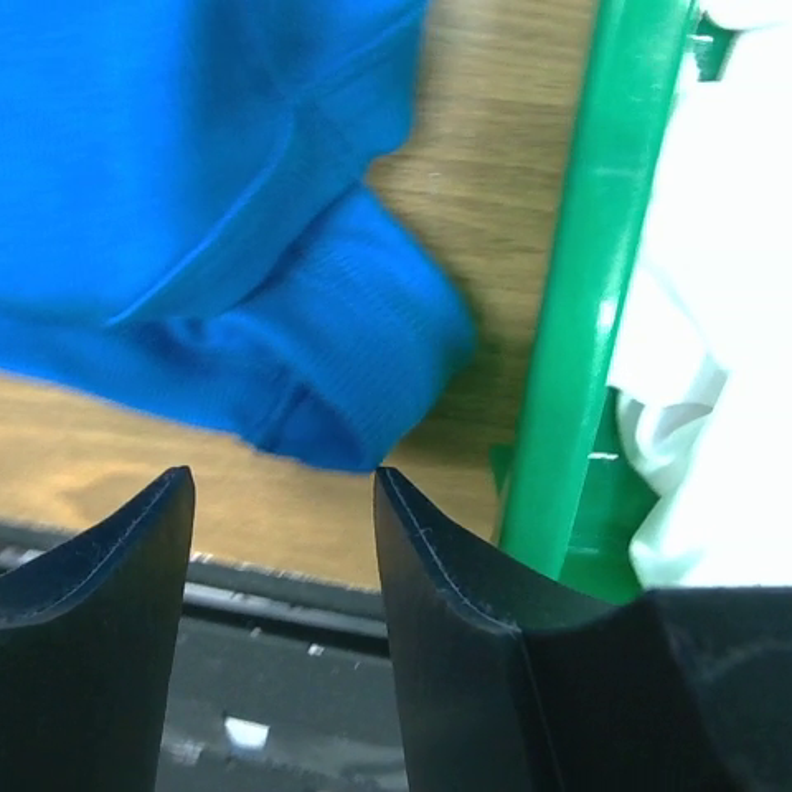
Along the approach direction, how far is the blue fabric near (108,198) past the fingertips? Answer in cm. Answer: Approx. 2.4cm.
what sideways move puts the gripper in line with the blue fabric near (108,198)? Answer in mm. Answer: 31mm to the left.
